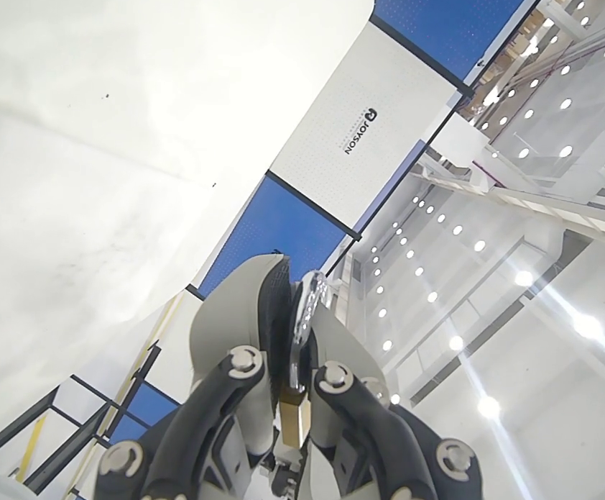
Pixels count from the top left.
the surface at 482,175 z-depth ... 917.6 centimetres
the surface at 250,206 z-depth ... 352.0 centimetres
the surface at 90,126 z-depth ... 18.4 centimetres
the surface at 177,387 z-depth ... 470.6 centimetres
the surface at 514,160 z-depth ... 923.1 centimetres
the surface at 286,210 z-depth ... 348.2 centimetres
